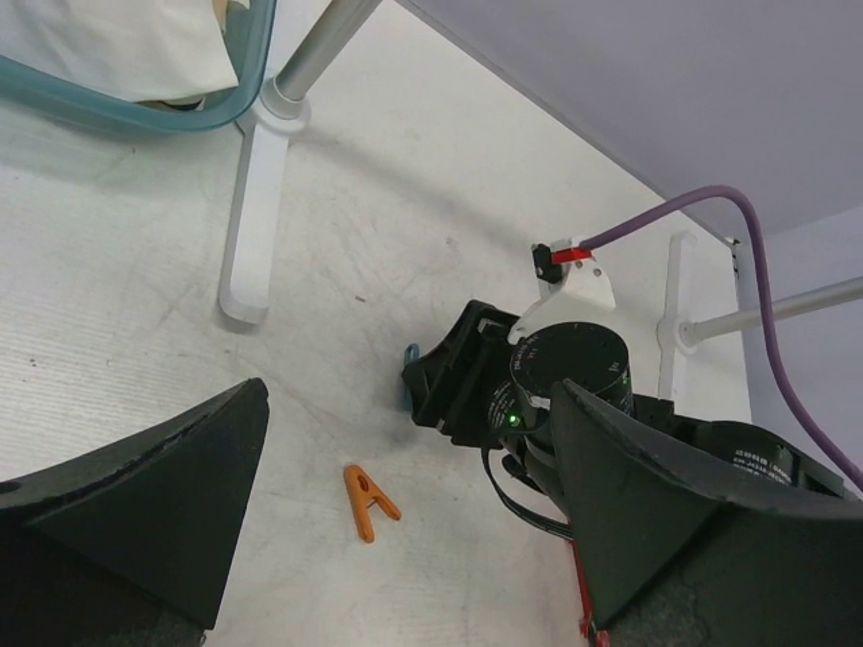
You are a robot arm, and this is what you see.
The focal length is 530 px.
- Tell the distance of the fingers tips to the white fabric located at 132,50. No need to be exact. Say it as you would aloud.
- Two hundred ninety millimetres.
- How much left-right adjustment before the fingers are lined up with the orange clip located at 364,492? No need to be exact. Say it as you would aloud.
- Left by forty-five millimetres.
- What's the depth of the orange clip located at 364,492 in this frame? No need to be exact. Say it as you would aloud.
- Four hundred three millimetres.
